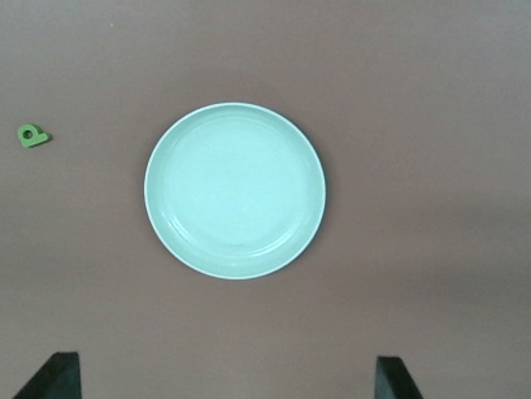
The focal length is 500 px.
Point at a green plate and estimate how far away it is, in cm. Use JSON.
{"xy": [235, 191], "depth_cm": 57.2}
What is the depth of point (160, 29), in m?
0.541
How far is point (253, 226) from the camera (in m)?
0.580
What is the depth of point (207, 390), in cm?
63.5
